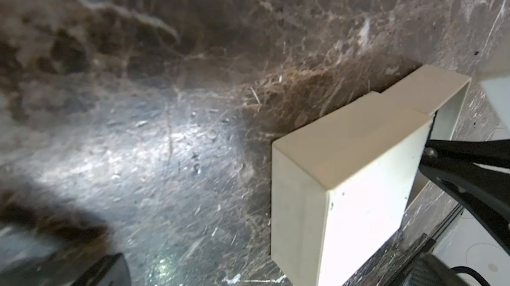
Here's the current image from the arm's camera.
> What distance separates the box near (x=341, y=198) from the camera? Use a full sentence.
The box near (x=341, y=198) appears at a camera distance of 117 mm.
